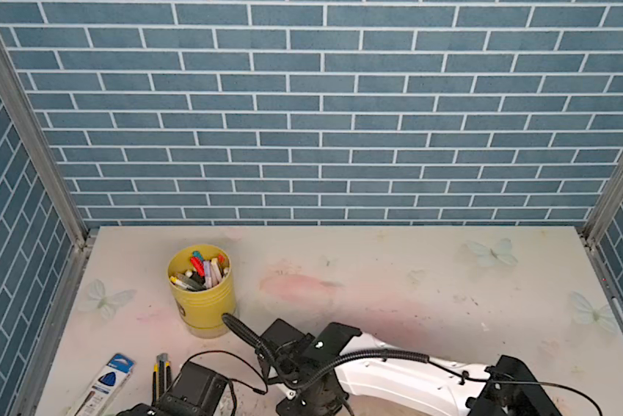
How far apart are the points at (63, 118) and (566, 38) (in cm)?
93.5
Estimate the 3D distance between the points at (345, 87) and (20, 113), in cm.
60.2
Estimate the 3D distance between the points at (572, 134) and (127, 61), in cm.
85.8
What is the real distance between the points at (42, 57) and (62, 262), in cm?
45.2
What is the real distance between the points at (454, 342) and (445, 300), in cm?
9.6
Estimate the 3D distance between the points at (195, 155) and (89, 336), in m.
0.421
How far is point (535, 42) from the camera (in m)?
0.932
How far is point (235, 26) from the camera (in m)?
0.906
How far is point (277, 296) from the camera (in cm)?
111.9
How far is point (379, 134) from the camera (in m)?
1.070
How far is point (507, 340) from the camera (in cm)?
105.3
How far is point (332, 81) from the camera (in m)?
0.984
